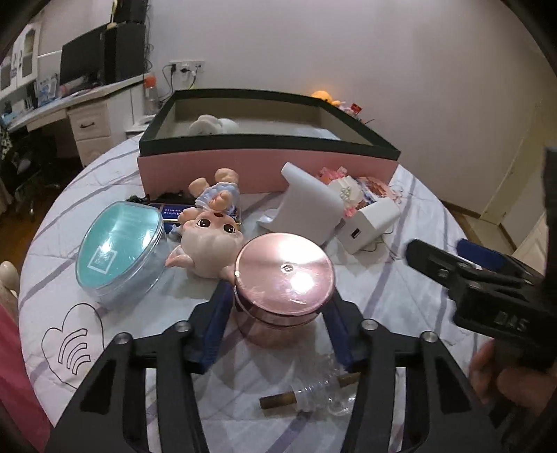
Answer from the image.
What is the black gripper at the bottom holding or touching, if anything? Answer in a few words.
a shiny pink canister
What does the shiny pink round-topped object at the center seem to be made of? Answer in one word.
Metal
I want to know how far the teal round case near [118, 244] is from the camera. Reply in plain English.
Close to 0.100 m.
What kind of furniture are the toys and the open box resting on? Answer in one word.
Table
